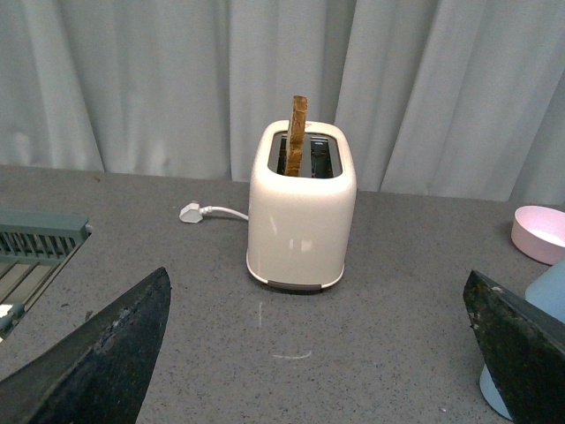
**Question:** Find the distance between point column 175, row 68 and point column 241, row 177.
A) 23.8 centimetres B) 46.8 centimetres
**Answer:** A

**Question:** Find the distance between point column 80, row 397 and point column 546, row 62.
A) 234.6 centimetres B) 75.5 centimetres C) 413.6 centimetres D) 133.1 centimetres
**Answer:** B

**Question:** Find the distance between point column 263, row 325 and point column 395, row 121.
A) 153.3 centimetres B) 67.8 centimetres C) 45.1 centimetres D) 101.9 centimetres
**Answer:** C

**Question:** What's the distance to point column 537, row 87 from the camera position?
A) 89.6 centimetres B) 40.0 centimetres C) 134.2 centimetres D) 59.8 centimetres
**Answer:** D

**Question:** Point column 241, row 177 and point column 263, row 325: which is further from the camera?
A) point column 241, row 177 B) point column 263, row 325
**Answer:** A

